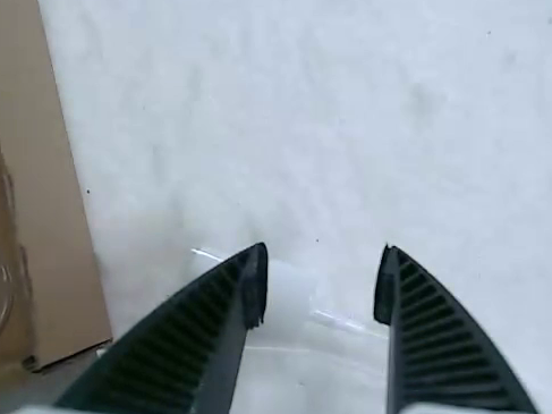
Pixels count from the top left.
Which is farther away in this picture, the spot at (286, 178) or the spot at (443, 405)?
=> the spot at (286, 178)
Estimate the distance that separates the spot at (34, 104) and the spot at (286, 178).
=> 8.7 cm
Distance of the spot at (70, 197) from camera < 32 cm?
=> yes
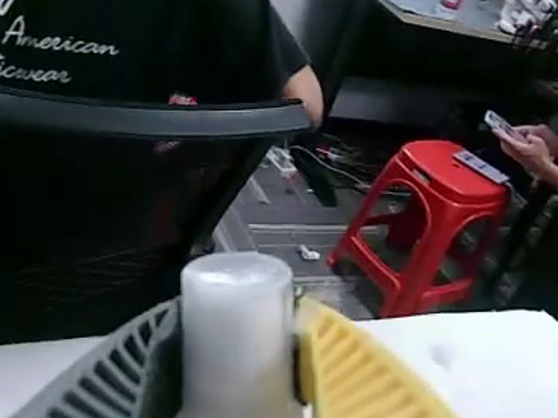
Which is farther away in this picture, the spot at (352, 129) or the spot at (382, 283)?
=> the spot at (352, 129)
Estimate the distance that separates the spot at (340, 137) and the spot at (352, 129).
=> 6.4 cm
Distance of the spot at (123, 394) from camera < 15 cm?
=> yes
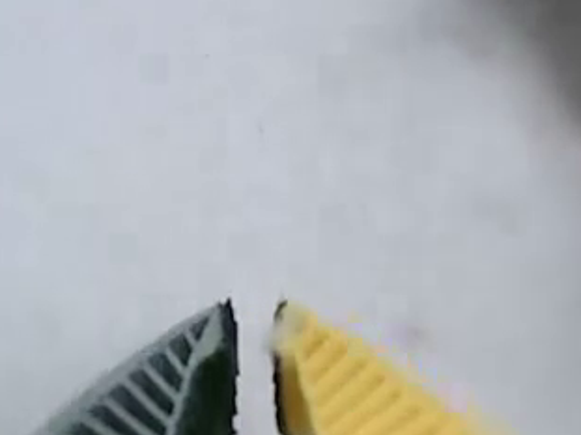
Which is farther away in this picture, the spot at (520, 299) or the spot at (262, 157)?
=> the spot at (262, 157)
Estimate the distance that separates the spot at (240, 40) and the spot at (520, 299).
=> 11.6 cm
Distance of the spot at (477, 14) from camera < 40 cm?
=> yes
